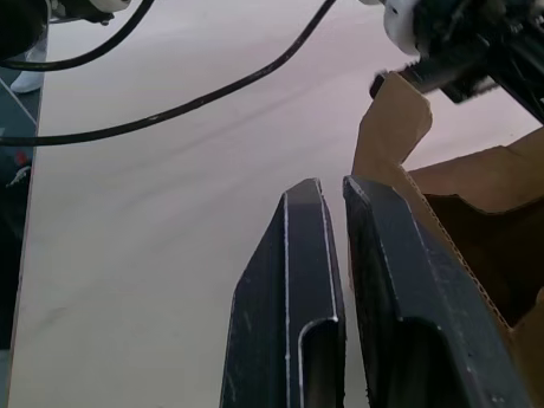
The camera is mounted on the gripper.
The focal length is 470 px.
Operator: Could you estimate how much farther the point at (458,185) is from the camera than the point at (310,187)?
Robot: 0.065 m
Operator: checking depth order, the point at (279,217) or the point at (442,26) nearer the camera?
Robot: The point at (279,217)
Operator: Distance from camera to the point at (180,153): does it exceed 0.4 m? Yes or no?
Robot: No
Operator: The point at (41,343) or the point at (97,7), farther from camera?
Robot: The point at (41,343)
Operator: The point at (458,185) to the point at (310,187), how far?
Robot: 0.085 m
